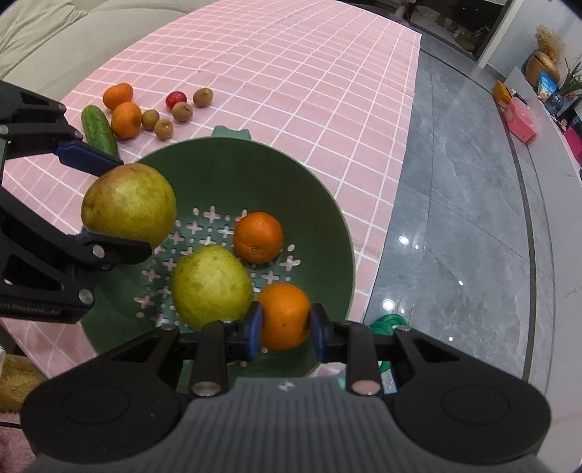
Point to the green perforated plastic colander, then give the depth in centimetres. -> [255, 171], 21.8 centimetres
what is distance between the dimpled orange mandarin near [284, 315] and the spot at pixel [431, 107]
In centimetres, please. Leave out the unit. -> 141.9
